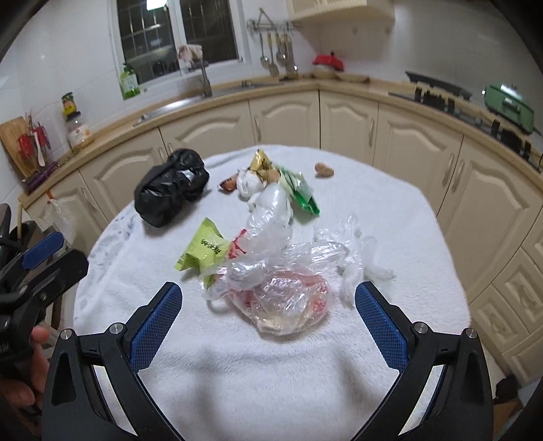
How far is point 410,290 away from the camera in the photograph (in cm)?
16.7

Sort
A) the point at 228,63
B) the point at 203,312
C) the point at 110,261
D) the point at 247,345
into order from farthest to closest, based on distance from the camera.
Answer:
the point at 228,63 > the point at 110,261 > the point at 203,312 > the point at 247,345

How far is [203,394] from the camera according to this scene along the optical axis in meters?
0.124

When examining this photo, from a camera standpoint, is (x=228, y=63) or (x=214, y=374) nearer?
(x=214, y=374)

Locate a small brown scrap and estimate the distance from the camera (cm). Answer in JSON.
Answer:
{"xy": [324, 170], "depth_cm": 33.2}

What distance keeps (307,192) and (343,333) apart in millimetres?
167

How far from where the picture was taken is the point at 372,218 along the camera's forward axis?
252mm

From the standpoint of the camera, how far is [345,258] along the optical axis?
0.637 feet

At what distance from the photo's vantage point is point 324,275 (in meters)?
0.197

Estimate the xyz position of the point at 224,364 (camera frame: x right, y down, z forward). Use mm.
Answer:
(-36, 121, 146)

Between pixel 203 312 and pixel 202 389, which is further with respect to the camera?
pixel 203 312

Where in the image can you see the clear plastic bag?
[285, 305]

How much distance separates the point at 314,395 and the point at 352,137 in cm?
107.3

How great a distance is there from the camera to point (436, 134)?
20.63 inches

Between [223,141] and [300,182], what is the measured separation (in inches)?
30.00

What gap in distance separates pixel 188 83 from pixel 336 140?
1005 mm

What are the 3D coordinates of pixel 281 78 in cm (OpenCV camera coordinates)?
(11.1, -108.6, 130.3)

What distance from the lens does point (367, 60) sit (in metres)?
1.029

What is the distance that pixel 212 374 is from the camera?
13.9 cm
